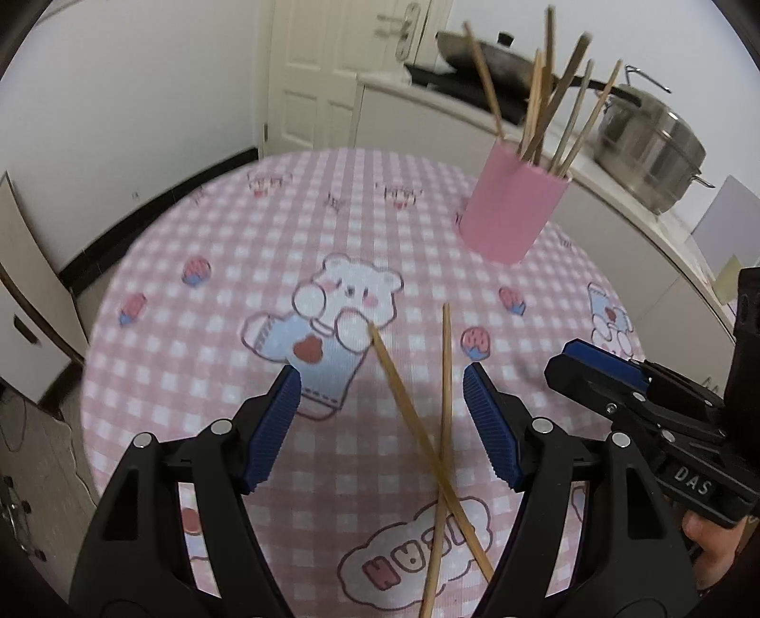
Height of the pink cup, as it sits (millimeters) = 101
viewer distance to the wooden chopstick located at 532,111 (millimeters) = 231
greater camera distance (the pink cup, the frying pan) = frying pan
